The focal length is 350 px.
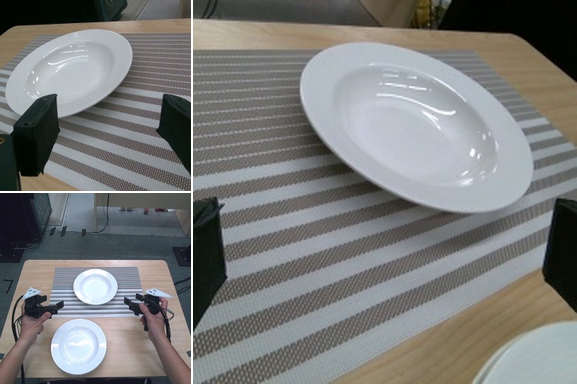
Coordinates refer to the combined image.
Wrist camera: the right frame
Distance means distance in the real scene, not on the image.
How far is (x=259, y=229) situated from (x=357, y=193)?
3.16 inches

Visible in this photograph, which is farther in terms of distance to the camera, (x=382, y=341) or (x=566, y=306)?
(x=566, y=306)

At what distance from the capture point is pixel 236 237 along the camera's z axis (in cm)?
20.6

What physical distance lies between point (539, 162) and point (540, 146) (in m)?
0.03

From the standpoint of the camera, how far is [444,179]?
30.6 cm

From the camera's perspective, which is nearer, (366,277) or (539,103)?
(366,277)

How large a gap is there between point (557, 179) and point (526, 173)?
101 mm

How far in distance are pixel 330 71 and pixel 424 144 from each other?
10.9 cm

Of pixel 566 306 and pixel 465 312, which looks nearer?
pixel 465 312

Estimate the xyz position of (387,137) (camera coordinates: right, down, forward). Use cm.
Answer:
(0.1, -5.0, 31.7)

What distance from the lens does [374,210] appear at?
0.26 meters

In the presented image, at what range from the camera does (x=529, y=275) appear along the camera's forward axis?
0.28m

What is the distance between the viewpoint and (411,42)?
0.47 m

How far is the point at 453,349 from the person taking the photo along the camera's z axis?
21.4 centimetres

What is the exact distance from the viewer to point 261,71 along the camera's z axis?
319 mm

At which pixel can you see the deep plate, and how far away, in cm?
[414, 123], 34.5 cm

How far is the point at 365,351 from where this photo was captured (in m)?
0.19

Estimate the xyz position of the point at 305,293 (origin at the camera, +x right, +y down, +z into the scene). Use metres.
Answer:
(-0.047, 0.060, 0.200)
